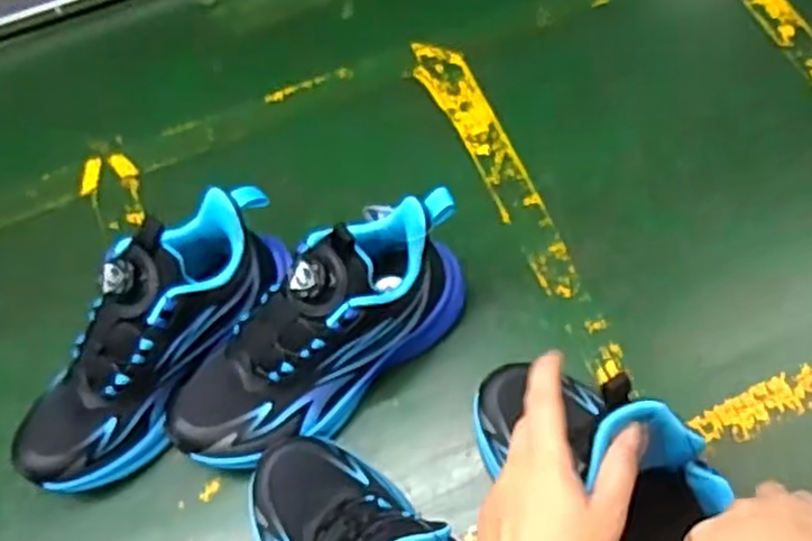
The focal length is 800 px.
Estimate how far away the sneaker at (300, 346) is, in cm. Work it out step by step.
Edge pixels: (178, 450), (454, 199)
Physical size parallel to the image plane ≈ 25.5 cm
Size in pixels = √((454 - 178)² + (450 - 199)²) = 373 px
Distance from the camera = focal length × physical size / size in pixels = 800 × 25.5 / 373 = 54.7 cm
